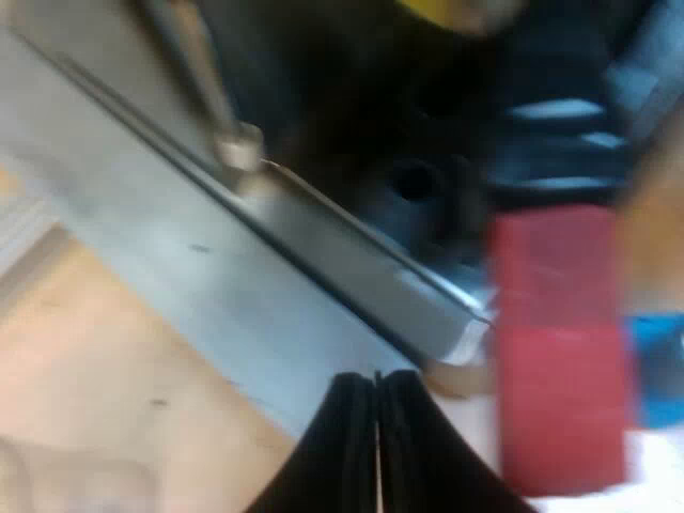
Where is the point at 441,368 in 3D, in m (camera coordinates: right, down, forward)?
(0.036, 0.037, 0.254)

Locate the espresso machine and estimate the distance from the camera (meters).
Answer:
[428,140], 0.277 meters

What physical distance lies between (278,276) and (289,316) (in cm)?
1.8

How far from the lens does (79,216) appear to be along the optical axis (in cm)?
28.7

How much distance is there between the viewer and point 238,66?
0.234m

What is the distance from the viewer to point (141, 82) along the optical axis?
29.8cm

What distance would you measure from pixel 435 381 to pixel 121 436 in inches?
5.99

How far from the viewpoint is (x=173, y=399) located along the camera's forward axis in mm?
310

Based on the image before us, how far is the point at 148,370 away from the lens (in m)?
0.317

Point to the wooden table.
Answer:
[96, 397]

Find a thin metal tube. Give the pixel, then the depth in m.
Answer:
(203,76), 0.218 m

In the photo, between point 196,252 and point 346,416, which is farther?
point 196,252

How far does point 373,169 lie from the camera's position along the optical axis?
0.903ft

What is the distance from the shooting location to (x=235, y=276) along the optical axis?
269 millimetres

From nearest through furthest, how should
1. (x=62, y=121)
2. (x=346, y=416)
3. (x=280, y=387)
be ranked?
(x=346, y=416) → (x=280, y=387) → (x=62, y=121)

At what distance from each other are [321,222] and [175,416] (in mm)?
119

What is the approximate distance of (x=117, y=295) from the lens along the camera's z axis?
332mm

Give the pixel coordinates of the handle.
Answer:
(556,342)

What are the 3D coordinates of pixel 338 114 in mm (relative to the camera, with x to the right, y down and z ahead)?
(-6, -70, 286)

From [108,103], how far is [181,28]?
0.119m

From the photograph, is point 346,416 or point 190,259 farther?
point 190,259
